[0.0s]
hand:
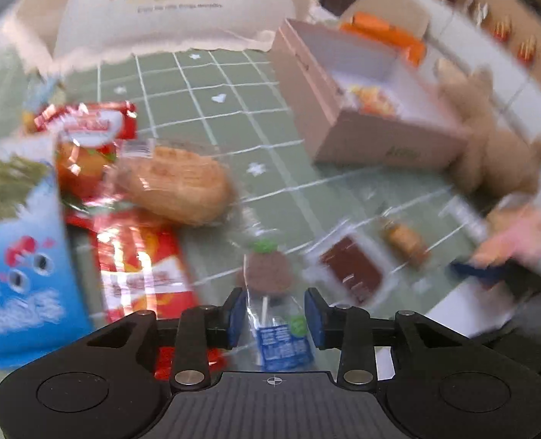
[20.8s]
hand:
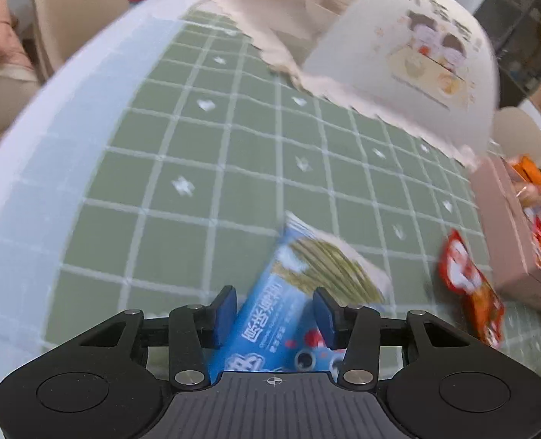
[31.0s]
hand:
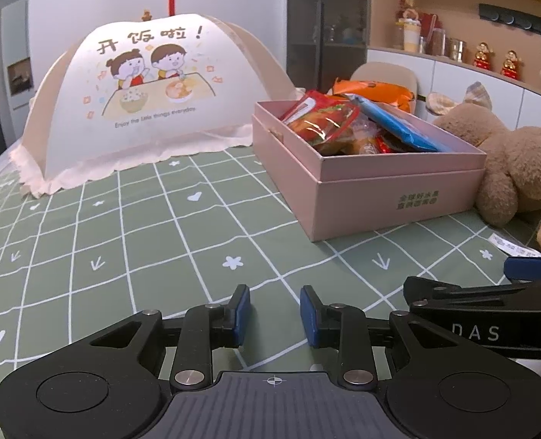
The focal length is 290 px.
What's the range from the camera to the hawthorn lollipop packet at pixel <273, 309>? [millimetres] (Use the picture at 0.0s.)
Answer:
185 mm
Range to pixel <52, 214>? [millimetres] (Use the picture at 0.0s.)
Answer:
134 mm
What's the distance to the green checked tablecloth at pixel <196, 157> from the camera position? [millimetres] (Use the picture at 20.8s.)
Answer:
218 mm
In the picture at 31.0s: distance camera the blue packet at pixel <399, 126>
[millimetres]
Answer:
253 mm
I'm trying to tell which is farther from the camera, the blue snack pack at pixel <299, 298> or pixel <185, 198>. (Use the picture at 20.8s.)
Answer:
pixel <185, 198>
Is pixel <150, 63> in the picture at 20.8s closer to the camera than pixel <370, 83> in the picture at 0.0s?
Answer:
yes
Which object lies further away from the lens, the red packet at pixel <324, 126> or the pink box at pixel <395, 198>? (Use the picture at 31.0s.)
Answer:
the red packet
